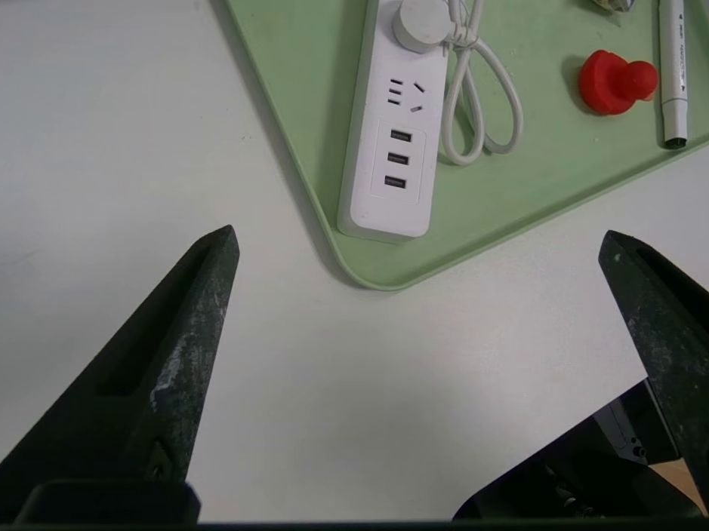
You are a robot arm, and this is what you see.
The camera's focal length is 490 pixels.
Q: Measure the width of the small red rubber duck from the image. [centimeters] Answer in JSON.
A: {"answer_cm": 5.2}
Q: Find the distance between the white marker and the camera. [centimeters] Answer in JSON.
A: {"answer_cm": 38.3}
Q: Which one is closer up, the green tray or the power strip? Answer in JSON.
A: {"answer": "power strip"}
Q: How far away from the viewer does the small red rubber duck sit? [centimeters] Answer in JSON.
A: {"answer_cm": 34.6}
